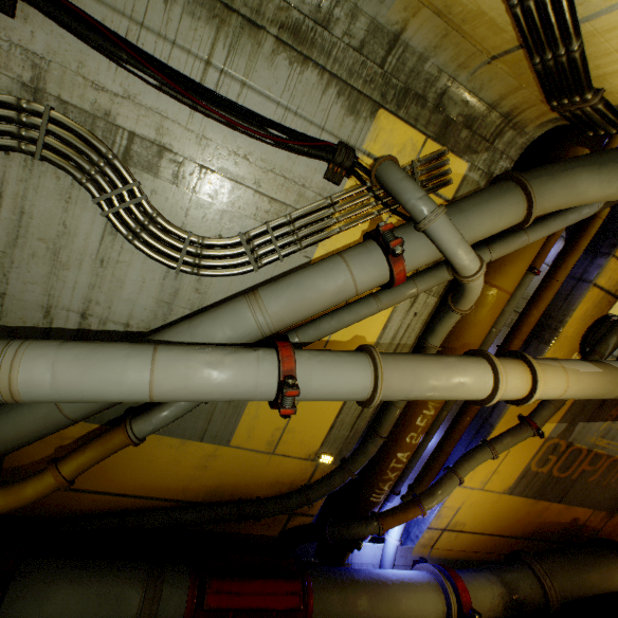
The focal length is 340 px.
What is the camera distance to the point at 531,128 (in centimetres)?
395

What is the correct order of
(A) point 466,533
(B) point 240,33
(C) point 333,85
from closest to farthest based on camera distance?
(B) point 240,33 → (C) point 333,85 → (A) point 466,533

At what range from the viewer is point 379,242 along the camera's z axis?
3375mm

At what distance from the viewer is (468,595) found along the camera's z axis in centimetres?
547

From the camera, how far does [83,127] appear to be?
2898mm

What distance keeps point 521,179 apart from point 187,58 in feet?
11.1

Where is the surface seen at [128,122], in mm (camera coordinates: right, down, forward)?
(-1638, -1691, 3023)

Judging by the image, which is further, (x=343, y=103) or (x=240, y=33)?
(x=343, y=103)

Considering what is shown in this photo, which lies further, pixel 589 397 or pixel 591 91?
pixel 589 397

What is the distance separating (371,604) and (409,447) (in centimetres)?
221

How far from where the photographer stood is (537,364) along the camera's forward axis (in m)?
3.90

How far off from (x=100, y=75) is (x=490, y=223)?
389 centimetres

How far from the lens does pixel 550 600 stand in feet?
19.1

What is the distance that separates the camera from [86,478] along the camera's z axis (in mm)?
4166

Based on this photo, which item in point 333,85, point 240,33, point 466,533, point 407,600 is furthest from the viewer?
point 466,533

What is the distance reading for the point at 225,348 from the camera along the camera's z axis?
300 centimetres

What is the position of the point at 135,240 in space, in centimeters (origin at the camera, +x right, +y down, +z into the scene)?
(-172, -68, 330)

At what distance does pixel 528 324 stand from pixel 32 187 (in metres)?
6.45

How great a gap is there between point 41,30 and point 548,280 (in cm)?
651

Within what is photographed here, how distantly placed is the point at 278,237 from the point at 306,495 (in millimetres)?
3708

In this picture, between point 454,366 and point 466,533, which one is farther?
point 466,533

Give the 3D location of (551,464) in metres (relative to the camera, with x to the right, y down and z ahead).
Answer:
(4.72, 3.02, 6.75)

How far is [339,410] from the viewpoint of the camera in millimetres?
4857
